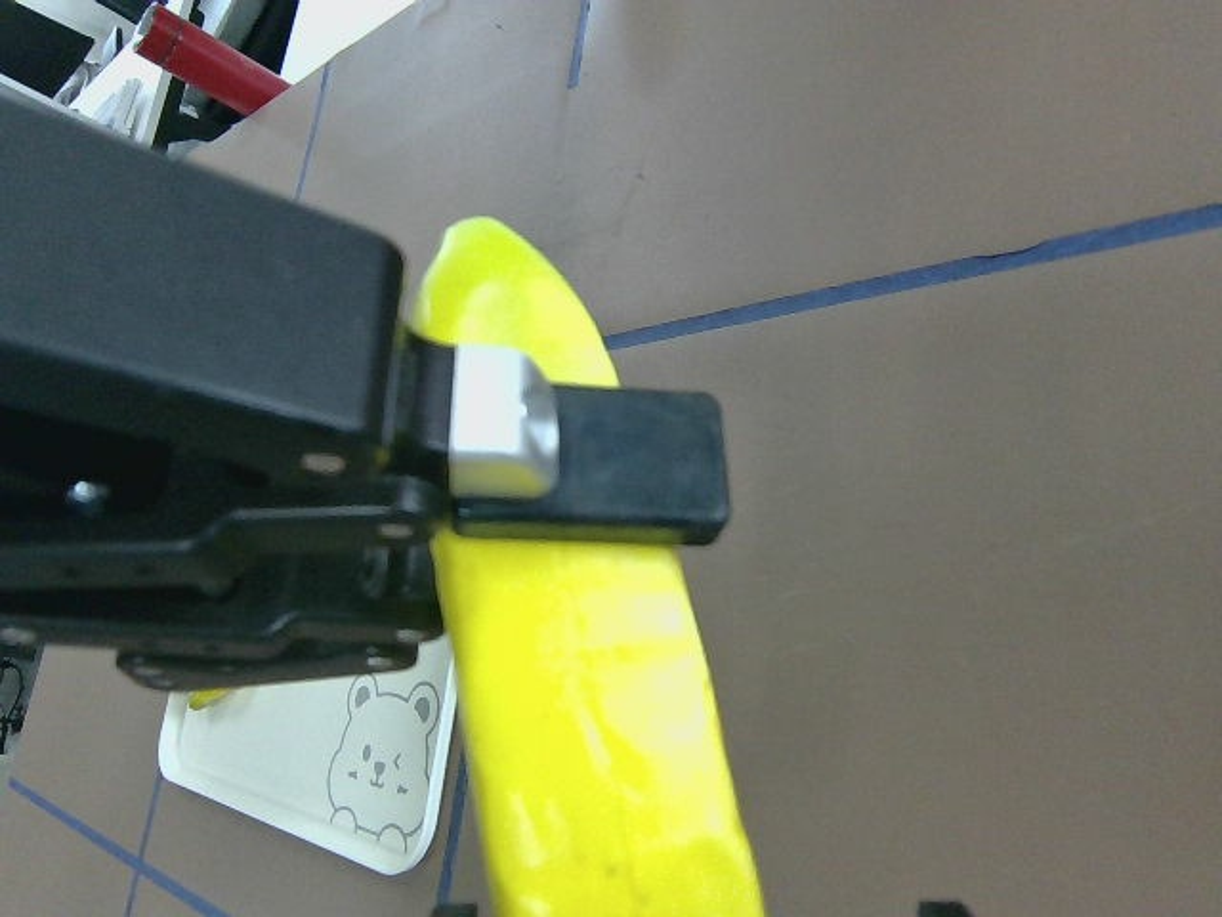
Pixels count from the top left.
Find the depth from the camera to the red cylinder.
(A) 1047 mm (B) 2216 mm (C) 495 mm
(A)
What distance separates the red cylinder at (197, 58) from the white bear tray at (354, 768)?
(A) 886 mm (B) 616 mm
(A)
